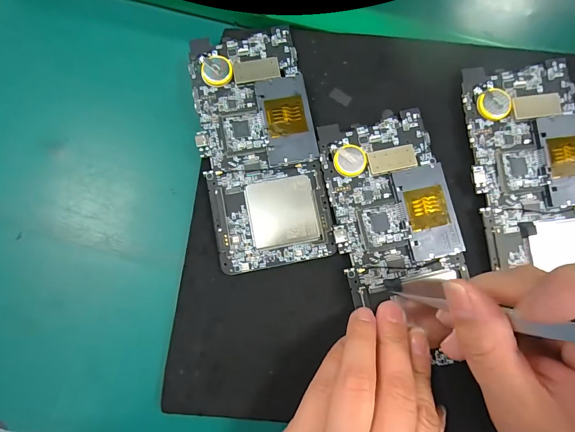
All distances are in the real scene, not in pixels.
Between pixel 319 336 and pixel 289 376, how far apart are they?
28 millimetres

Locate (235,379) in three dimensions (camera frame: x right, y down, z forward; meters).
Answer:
(-0.030, 0.096, 0.184)

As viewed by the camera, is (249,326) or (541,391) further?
(249,326)

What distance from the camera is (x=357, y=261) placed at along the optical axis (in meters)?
0.19

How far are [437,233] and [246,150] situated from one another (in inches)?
5.13

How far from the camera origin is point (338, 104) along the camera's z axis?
0.21 meters

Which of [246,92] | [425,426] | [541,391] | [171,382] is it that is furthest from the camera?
[246,92]

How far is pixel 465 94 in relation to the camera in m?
0.20

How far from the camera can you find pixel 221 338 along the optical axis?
0.19 m

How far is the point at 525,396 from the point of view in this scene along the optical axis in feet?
0.42

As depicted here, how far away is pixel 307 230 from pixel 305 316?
53 mm

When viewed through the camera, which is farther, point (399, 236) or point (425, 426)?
point (399, 236)

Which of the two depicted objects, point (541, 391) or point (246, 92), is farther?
point (246, 92)

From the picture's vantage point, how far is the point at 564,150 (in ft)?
0.65

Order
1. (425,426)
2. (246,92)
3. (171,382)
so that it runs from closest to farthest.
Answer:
(425,426), (171,382), (246,92)

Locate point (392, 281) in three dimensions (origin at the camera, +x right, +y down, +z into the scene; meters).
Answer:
(0.064, 0.040, 0.191)

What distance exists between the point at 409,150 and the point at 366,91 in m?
0.05

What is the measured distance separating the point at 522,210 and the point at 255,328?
18.2cm

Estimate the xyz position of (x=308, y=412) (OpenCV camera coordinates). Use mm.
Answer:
(10, 94, 150)

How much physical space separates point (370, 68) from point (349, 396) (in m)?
0.20

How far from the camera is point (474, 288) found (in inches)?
5.19

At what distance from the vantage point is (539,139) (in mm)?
199

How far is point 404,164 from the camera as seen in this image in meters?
0.20
